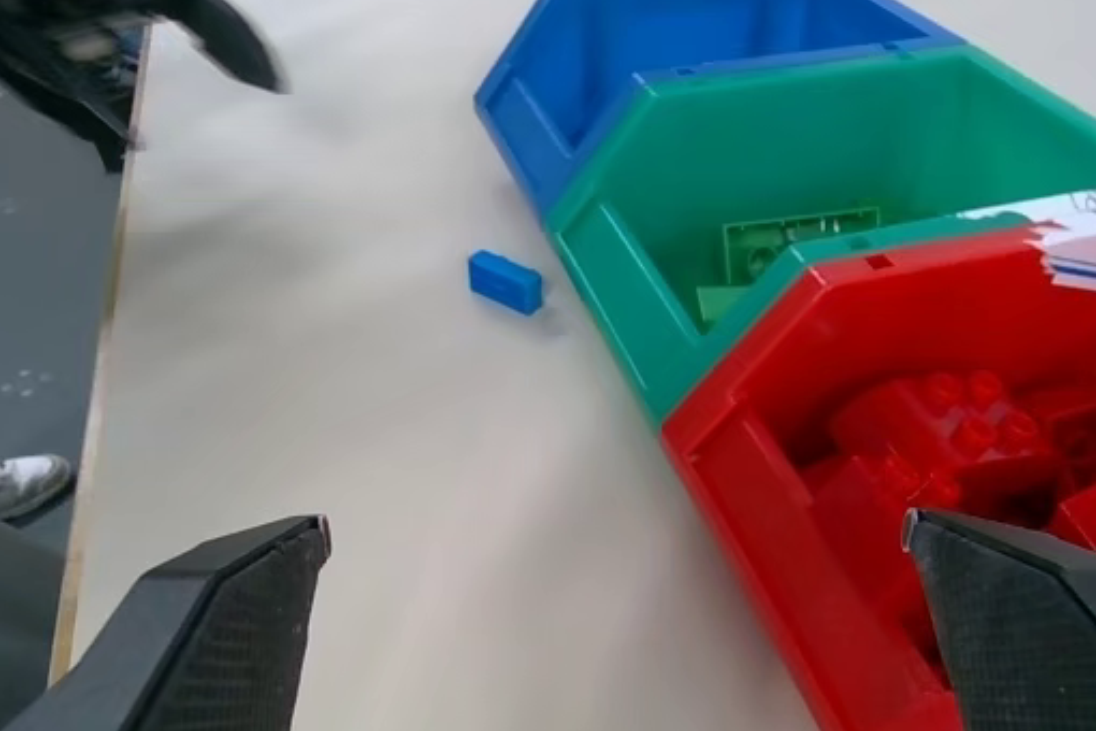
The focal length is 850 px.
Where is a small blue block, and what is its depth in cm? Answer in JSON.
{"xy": [503, 280], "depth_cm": 33.2}
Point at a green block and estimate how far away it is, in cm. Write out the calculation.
Location: (901, 140)
Edges: (581, 291), (1006, 69)
Apparent size = sqrt((1006 - 581)**2 + (291 - 69)**2) = 479 px
Actual size ~ 17.8 cm
Distance from the camera = focal length * actual size / apparent size = 850 * 17.8 / 479 = 31.6 cm
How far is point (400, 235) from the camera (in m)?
0.379
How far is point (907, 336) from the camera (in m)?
0.237
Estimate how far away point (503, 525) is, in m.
0.263
